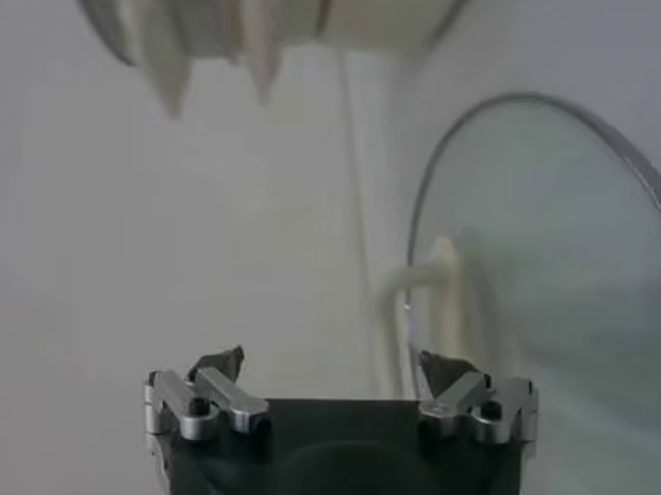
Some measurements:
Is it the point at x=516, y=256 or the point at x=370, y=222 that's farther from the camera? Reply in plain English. As for the point at x=516, y=256 and the point at x=370, y=222, the farther away is the point at x=370, y=222.
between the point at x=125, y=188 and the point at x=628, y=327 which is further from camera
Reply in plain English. When the point at x=125, y=188 and the point at x=628, y=327 are compared by camera distance, the farther is the point at x=125, y=188.
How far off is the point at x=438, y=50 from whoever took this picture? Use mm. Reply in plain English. The range from the camera to the point at x=438, y=50 is 316 millimeters.
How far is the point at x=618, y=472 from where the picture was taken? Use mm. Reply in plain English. The depth of the point at x=618, y=472 is 185 millimeters.
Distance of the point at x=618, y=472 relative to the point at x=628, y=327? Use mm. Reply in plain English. The 3D distance between the point at x=628, y=327 and the point at x=618, y=472 comes to 63 millimeters.
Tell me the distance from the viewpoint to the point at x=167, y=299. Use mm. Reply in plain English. The range from the camera to the point at x=167, y=299 is 530 millimeters.
